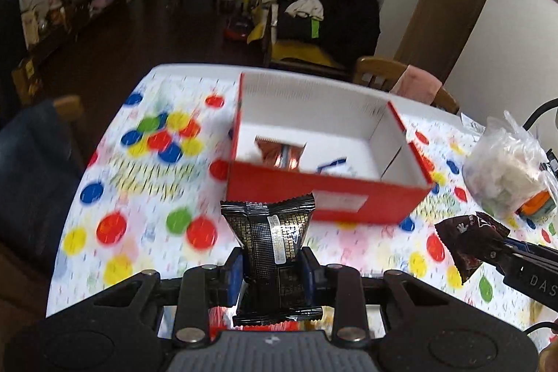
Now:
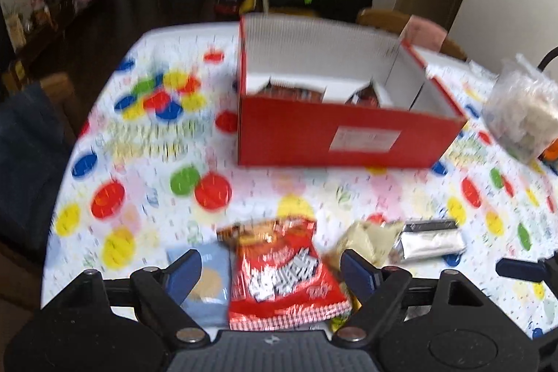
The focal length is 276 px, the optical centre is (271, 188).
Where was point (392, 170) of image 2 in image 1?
[361, 226]
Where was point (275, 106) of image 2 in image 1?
[258, 172]
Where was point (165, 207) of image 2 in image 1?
[160, 242]
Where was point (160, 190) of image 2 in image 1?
[157, 226]
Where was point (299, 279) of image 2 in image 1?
hidden
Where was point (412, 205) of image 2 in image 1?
[375, 258]
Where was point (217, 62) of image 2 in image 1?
[217, 107]
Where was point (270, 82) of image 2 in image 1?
[258, 139]
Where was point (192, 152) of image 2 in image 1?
[187, 195]
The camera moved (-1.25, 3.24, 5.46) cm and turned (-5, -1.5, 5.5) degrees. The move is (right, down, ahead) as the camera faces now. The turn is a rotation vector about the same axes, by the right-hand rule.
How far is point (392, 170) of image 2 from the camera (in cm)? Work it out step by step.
Match in image 1: (361, 226)
Lens distortion: too large to triangulate
Depth by eye ~ 35.0 cm
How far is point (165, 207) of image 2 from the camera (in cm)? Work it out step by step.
Match in image 1: (160, 242)
Lens distortion: too large to triangulate
Depth by eye ~ 28.4 cm
